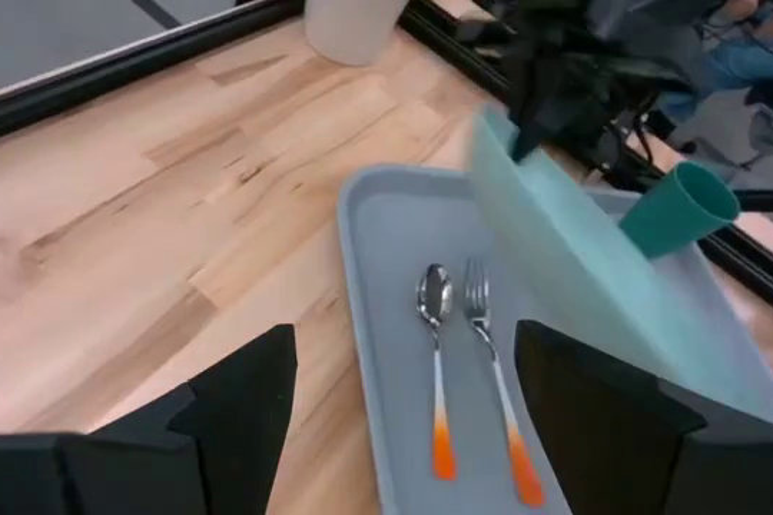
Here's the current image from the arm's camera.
1. Left or right: which way must the jaws travel to line up with the spoon located at x=434, y=322?
Right
2. What's the approach-axis offset to the spoon located at x=434, y=322 from the fingertips, in cm?
26.2 cm
